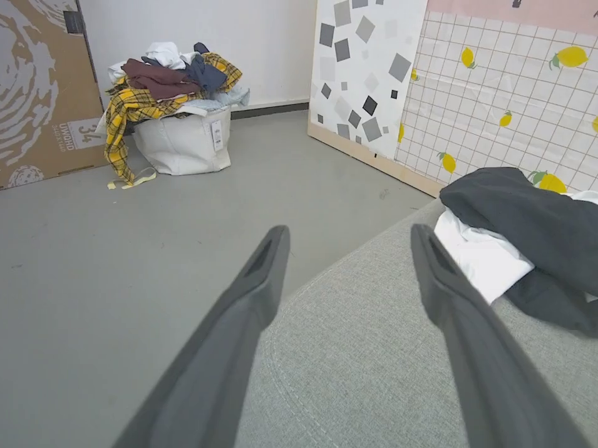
Relative to the camera, the spot at pixel (191, 297) sits at a depth of 80 centimeters.
Comparing the spot at pixel (187, 169) and the spot at pixel (454, 426), the more distant object is the spot at pixel (187, 169).
Depth comparison of the spot at pixel (362, 133) and the spot at pixel (84, 69): the farther is the spot at pixel (362, 133).
The spot at pixel (479, 189) and the spot at pixel (84, 69) are 131 centimeters apart.
The distance from the camera to the spot at pixel (401, 376) is 23 centimeters.
The camera sees the spot at pixel (479, 189) at a depth of 33 centimeters.
The distance separating the spot at pixel (454, 426) and the spot at pixel (187, 169) is roughly 126 centimeters.
